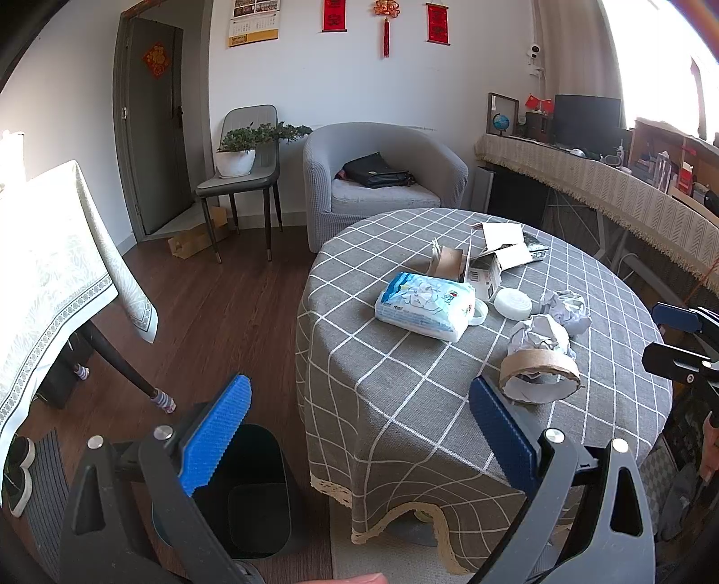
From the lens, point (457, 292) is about 8.5 inches away.
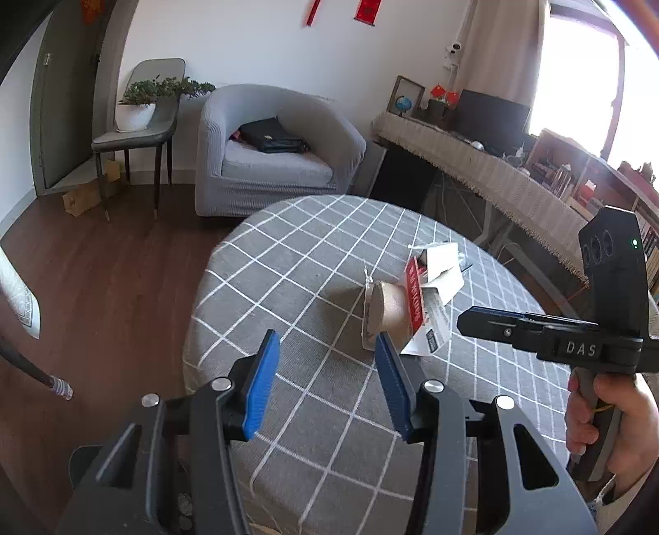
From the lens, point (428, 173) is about 61.8 inches away.
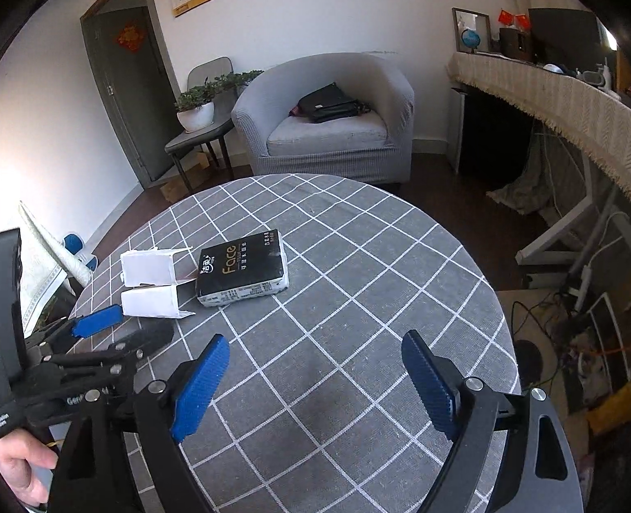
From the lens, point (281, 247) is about 7.8 inches away.
